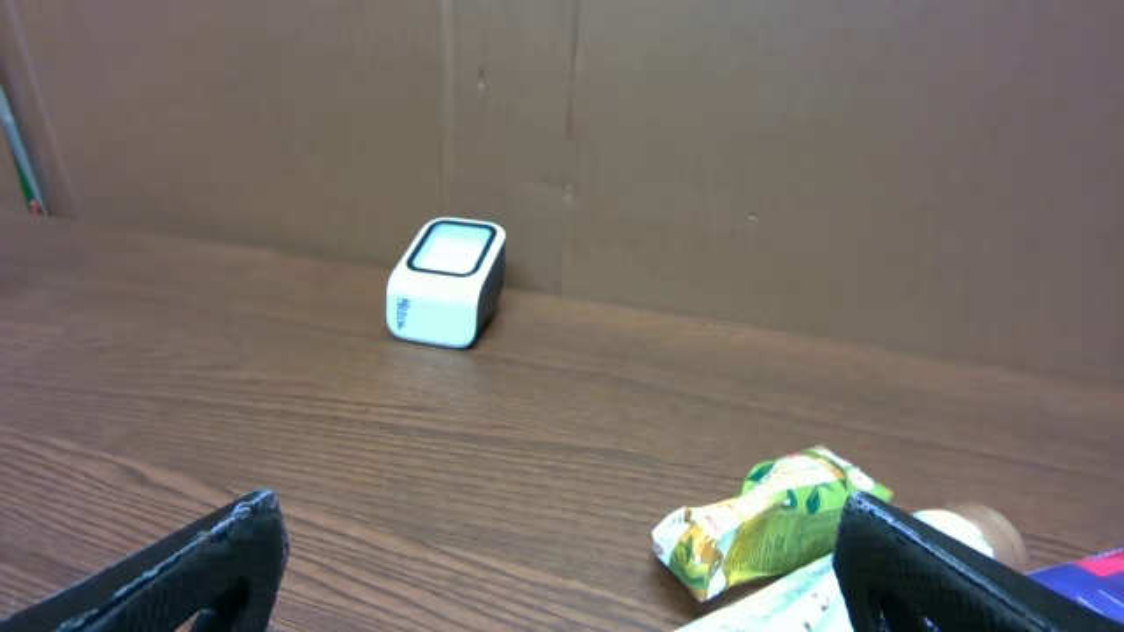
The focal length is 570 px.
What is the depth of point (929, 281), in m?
0.563
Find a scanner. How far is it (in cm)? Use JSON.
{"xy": [446, 283], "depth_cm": 52.7}
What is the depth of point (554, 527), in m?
0.340
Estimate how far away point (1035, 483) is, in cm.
40.0
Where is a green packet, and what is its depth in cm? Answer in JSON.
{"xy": [770, 520], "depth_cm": 29.4}
